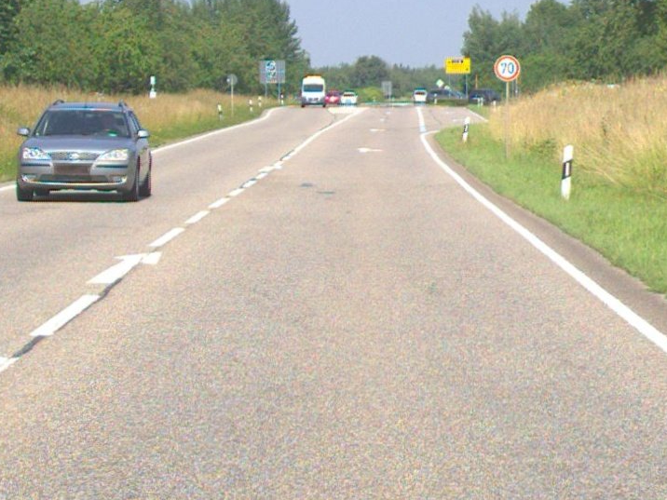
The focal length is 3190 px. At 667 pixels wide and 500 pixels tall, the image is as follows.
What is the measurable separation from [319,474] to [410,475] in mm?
379

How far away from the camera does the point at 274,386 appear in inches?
662

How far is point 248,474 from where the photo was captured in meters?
12.9

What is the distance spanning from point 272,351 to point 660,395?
3.25 meters

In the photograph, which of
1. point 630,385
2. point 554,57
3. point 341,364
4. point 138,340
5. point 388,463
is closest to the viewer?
point 388,463

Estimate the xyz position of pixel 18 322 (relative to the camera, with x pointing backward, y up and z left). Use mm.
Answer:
(-21177, -479, 2089)

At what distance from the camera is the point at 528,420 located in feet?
49.8

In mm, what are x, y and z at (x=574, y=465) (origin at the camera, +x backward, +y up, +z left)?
(-13413, -897, -1009)

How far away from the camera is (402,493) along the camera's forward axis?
12.4 metres

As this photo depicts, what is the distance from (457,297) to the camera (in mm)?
24517

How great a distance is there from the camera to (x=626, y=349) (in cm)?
1961

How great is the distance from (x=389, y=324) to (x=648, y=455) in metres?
7.86

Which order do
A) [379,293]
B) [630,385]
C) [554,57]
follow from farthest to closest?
[554,57] > [379,293] > [630,385]

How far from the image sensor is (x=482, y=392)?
16677mm

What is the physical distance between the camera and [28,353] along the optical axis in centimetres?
1859

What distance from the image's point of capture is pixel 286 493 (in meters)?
12.3

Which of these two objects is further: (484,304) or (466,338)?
(484,304)

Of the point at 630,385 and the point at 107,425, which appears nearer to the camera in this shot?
the point at 107,425

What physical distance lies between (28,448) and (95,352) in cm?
503

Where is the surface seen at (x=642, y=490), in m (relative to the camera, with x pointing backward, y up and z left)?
(-12.56, -0.94, -1.21)

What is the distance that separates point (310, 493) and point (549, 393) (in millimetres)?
4558

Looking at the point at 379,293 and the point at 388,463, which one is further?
the point at 379,293

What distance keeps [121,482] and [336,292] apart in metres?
12.4
